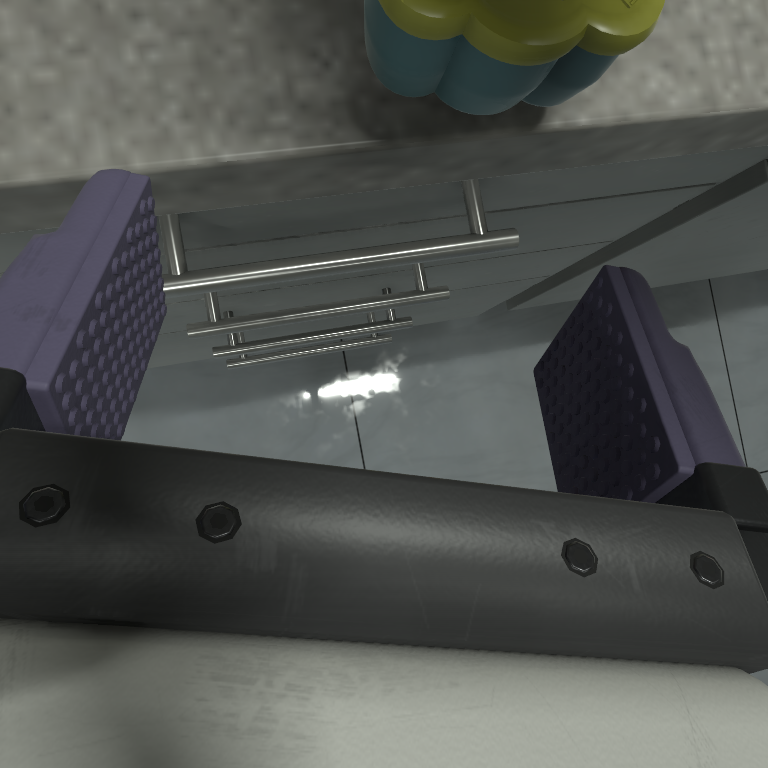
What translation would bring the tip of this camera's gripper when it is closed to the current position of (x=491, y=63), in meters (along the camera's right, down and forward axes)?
(0.031, -0.063, 0.019)

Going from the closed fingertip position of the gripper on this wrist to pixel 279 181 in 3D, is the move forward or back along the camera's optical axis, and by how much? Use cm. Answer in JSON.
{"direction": "forward", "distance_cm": 7.0}

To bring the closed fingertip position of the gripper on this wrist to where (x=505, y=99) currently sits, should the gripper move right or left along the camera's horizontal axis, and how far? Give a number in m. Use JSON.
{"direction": "right", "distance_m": 0.038}

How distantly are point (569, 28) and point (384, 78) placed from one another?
0.178 ft

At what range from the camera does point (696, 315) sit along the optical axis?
1.19 m

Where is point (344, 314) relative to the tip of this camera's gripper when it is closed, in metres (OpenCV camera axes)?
(-0.028, -0.031, 0.297)

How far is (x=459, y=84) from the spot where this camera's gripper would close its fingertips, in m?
0.07

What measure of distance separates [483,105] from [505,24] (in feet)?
0.11

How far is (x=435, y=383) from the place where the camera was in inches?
42.62

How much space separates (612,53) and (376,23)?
6.3cm

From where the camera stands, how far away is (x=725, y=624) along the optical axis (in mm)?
67

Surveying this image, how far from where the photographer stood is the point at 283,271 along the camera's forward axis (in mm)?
283

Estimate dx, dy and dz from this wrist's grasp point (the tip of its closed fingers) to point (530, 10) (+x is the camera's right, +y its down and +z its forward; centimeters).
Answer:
(3.9, -7.1, 0.9)

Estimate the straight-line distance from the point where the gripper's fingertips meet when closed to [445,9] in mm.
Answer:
70

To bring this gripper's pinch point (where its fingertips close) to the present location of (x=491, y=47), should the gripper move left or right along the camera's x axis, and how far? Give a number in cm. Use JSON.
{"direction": "right", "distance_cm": 2.9}

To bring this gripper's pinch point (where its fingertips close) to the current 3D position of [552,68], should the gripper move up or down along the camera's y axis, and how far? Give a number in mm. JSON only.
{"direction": "up", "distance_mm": 68}

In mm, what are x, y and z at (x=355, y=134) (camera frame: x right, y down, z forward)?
(-9, -83, 186)

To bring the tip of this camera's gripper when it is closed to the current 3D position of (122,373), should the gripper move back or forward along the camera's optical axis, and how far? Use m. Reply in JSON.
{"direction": "back", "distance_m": 0.022}

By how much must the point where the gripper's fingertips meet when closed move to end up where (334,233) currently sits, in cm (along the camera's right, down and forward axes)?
(-3.0, -7.6, 23.6)

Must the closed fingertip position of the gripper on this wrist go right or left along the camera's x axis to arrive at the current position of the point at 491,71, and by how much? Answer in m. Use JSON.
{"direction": "right", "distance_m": 0.031}
